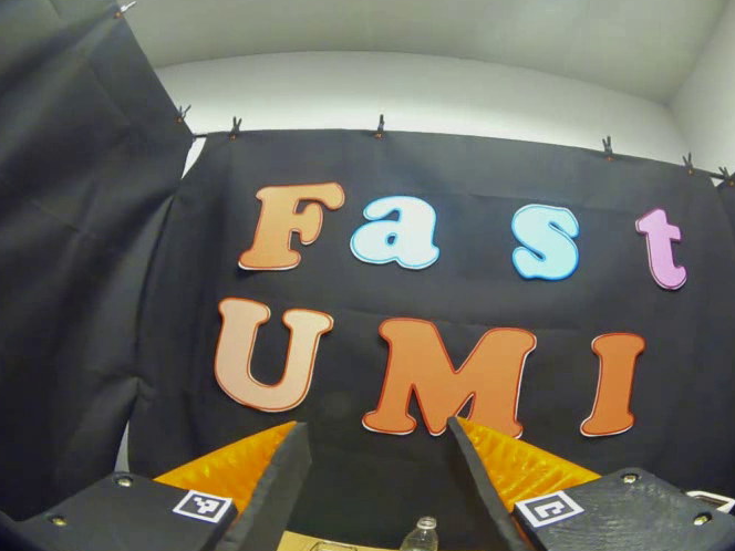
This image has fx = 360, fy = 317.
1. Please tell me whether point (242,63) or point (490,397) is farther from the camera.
point (242,63)
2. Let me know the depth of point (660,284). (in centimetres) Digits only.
67.0
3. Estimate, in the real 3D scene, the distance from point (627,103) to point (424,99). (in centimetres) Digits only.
134.9
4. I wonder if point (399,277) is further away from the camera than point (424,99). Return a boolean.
false
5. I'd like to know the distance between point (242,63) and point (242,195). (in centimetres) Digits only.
161.4
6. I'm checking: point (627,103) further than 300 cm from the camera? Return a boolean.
false
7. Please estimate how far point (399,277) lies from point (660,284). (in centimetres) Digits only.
68.4
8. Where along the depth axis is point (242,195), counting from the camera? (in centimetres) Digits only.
108.5
